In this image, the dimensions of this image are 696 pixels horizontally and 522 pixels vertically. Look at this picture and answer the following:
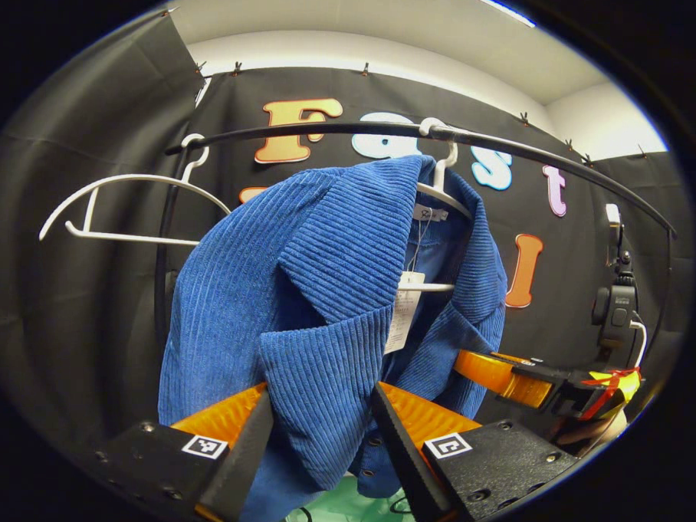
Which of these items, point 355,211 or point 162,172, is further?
point 162,172

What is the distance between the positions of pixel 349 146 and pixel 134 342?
37.34 inches

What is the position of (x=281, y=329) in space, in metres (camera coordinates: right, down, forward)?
(-0.038, 0.045, 0.133)

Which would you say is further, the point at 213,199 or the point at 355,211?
the point at 213,199

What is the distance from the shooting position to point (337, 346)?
124 mm

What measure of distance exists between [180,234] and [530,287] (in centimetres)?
123.3

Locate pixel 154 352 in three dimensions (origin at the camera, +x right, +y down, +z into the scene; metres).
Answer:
(-0.624, 0.341, 0.558)

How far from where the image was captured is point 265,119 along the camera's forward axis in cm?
65.5

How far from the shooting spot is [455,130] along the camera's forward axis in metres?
0.200

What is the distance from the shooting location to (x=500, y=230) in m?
0.699

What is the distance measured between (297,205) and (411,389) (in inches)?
9.88

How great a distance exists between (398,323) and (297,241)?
0.151 meters

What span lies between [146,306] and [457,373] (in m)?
0.810

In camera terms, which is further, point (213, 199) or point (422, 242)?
point (213, 199)

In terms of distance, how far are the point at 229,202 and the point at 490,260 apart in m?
0.681

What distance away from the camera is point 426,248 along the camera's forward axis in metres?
0.235

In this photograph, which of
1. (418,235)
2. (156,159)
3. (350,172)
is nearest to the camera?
(350,172)

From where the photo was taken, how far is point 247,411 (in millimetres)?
90

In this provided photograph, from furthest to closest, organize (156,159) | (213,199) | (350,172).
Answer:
(156,159)
(213,199)
(350,172)

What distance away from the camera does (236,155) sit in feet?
2.124

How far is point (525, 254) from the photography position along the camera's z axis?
2.346 feet

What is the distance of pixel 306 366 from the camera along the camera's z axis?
0.120 metres

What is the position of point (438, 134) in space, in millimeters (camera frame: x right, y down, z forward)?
(94, -143, 203)
